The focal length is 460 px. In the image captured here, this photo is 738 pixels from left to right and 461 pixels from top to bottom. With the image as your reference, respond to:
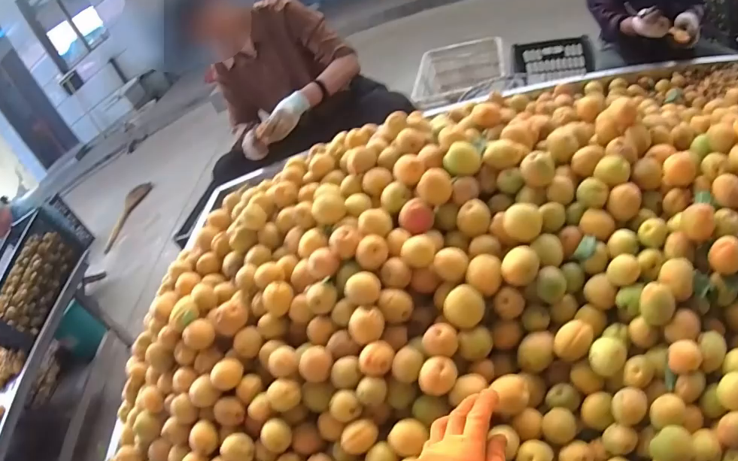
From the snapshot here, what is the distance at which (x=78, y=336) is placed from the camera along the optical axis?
67.38 inches

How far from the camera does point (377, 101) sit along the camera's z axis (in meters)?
1.298

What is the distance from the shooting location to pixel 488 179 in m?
0.612

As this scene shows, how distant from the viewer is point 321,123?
1.295 meters

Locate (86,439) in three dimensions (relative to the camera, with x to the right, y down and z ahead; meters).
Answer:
(-1.118, 0.740, 1.402)

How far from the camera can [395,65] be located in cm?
239.0

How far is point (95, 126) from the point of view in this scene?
411.2 centimetres

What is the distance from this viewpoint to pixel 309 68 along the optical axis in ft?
4.291

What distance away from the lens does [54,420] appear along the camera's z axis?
1.711m

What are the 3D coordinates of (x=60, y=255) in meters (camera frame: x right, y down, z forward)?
(-1.086, 0.035, 1.361)

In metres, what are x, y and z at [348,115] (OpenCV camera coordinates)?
(-0.061, -0.326, 1.281)

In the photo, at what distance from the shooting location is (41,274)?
1314 millimetres
